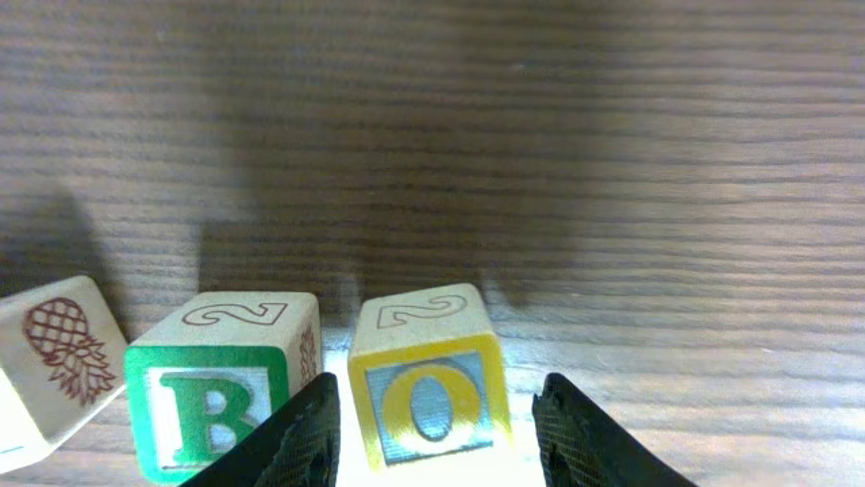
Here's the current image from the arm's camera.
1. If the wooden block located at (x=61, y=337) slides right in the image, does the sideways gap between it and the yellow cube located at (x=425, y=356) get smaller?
Yes
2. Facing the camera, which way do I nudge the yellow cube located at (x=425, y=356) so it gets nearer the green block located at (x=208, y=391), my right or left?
Right
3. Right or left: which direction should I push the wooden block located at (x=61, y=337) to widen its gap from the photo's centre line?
Left
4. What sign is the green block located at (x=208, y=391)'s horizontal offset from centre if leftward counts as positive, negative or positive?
Positive
